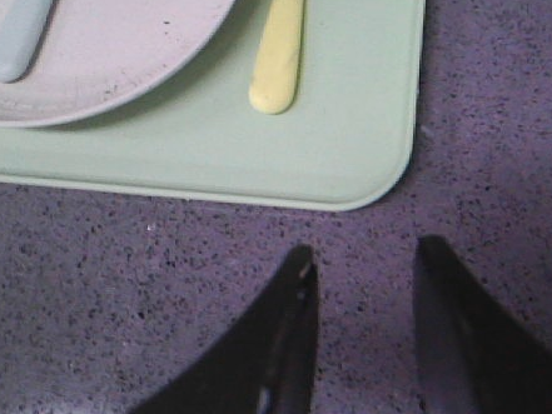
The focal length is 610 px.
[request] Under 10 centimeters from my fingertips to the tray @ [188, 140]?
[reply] No
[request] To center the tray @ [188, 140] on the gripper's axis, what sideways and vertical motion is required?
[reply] Left 8.8 centimeters, down 4.3 centimeters
